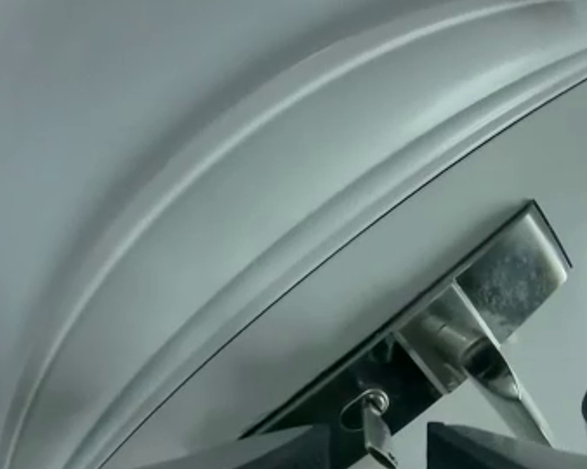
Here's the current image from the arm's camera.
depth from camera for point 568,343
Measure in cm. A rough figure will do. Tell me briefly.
The camera is 13 cm from point 568,343.
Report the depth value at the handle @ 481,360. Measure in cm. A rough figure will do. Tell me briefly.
Estimated at 9 cm.
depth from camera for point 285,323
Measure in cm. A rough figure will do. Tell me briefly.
It's about 17 cm away.
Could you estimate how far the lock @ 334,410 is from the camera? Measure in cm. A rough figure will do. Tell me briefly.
It's 15 cm away.
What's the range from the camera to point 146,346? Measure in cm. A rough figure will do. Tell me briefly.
18 cm.
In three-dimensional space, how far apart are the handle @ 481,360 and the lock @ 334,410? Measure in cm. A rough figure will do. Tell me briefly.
Around 10 cm, point to point.
